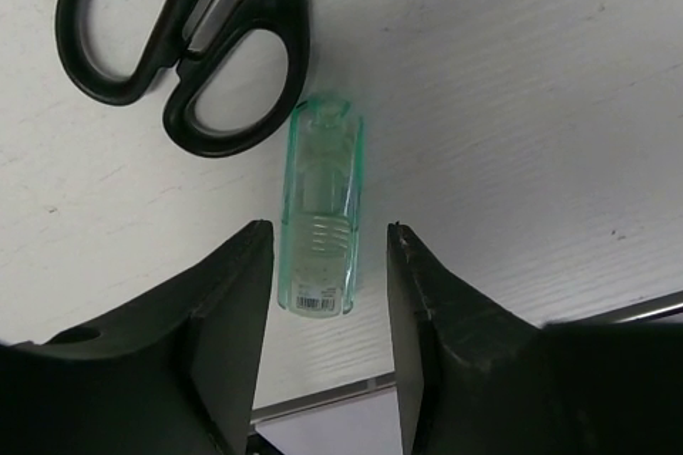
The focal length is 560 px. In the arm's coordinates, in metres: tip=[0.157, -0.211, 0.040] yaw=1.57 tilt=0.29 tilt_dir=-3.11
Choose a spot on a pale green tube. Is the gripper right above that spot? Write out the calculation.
Pale green tube: pixel (319, 202)
Where the gripper would land: (330, 190)
Gap right in the image ≈ -0.004 m
Gap up in the image ≈ -0.004 m
Image right, in the arm's axes = (cos(yaw), sin(yaw)) = (cos(1.57), sin(1.57)) = (0.001, 1.000)
Image up, in the arm's axes = (-sin(yaw), cos(yaw)) = (-1.000, 0.001)
Move = gap right × image right + gap up × image up = -0.004 × (0.001, 1.000) + (-0.004) × (-1.000, 0.001) = (0.004, -0.004) m
Goal = tip + move = (0.157, -0.211) + (0.004, -0.004) = (0.161, -0.215) m
Length of the move = √(0.004² + (-0.004)²) = 0.006 m
Lined up (within 0.02 m)? 0.006 < 0.02, so yes
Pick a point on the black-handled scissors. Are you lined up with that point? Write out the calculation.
Black-handled scissors: pixel (276, 3)
Where the gripper would land: (330, 190)
Gap right in the image ≈ -0.013 m
Gap up in the image ≈ 0.054 m
Image right, in the arm's axes = (cos(yaw), sin(yaw)) = (cos(1.57), sin(1.57)) = (0.001, 1.000)
Image up, in the arm's axes = (-sin(yaw), cos(yaw)) = (-1.000, 0.001)
Move = gap right × image right + gap up × image up = -0.013 × (0.001, 1.000) + 0.054 × (-1.000, 0.001) = (-0.054, -0.013) m
Goal = tip + move = (0.157, -0.211) + (-0.054, -0.013) = (0.103, -0.224) m
Length of the move = √((-0.054)² + (-0.013)²) = 0.056 m
Lined up (within 0.02 m)? 0.056 ≥ 0.02, so no
